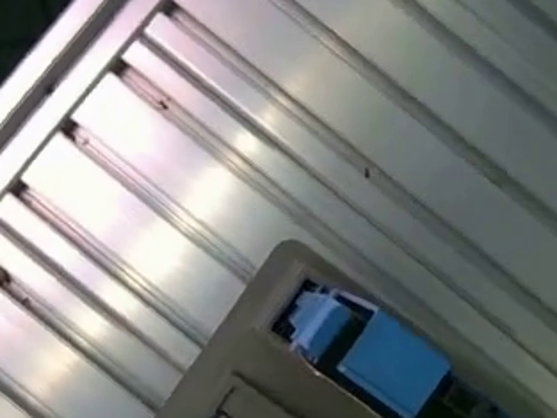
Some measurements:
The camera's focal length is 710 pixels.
Quick one: depth of the spot at x=40, y=271 in cm? Use a full sentence. Along the camera's viewing axis, the spot at x=40, y=271 is 35.4 cm out.
I'm trying to figure out if the spot at x=237, y=9 or the spot at x=451, y=383 is closer to the camera. Which? Use a full sentence. Between the spot at x=237, y=9 and the spot at x=451, y=383, the one closer to the camera is the spot at x=451, y=383.
dist the spot at x=40, y=271 to the spot at x=237, y=9 in cm? Use a full sentence. The vector from the spot at x=40, y=271 to the spot at x=237, y=9 has a length of 16.7 cm.
